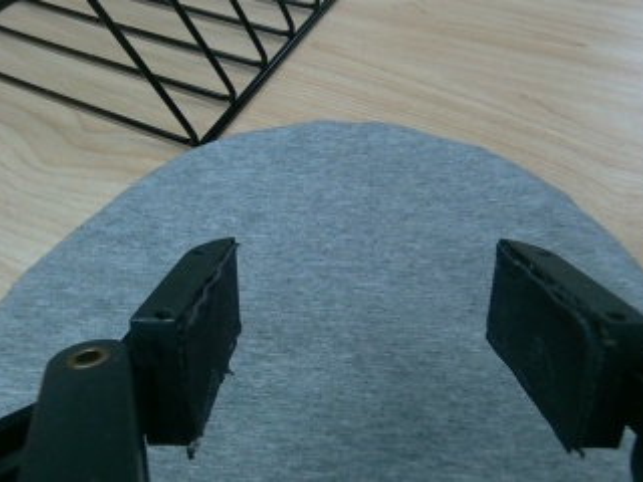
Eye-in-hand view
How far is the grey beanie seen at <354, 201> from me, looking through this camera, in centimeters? 18.0
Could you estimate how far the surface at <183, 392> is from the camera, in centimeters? 7.0
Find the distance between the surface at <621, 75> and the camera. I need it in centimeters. 22.5
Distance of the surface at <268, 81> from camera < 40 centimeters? yes
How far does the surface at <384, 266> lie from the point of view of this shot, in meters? 0.163
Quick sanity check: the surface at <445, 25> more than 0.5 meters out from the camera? no
